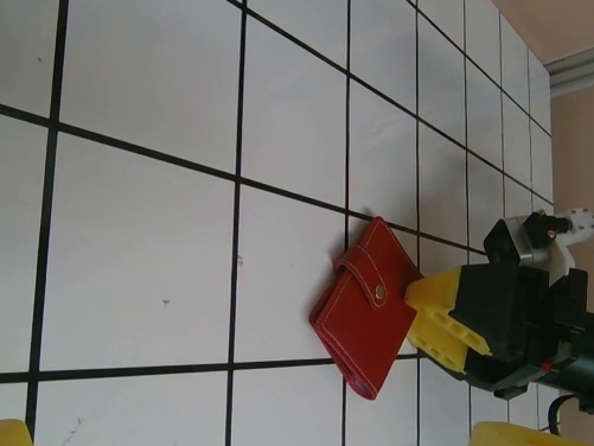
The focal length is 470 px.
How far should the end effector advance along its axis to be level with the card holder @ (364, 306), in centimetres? About 19.6 cm along the axis.
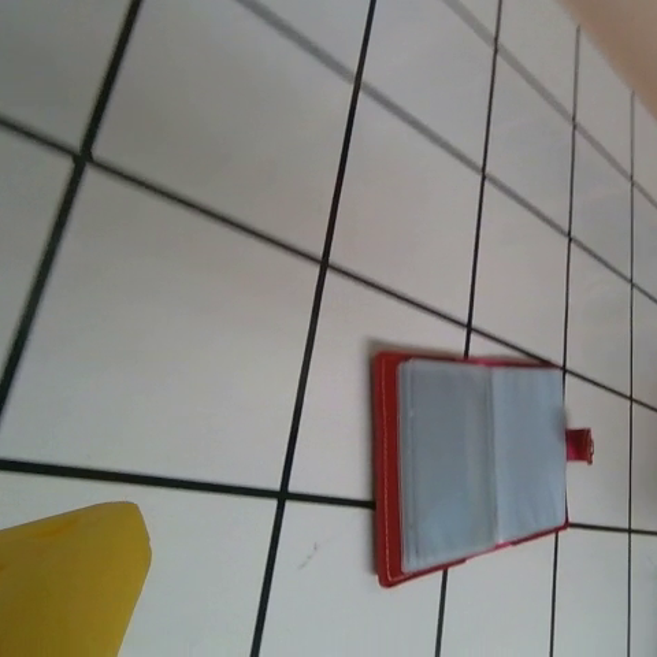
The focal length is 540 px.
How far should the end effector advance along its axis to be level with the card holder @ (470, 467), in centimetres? About 14.8 cm along the axis.
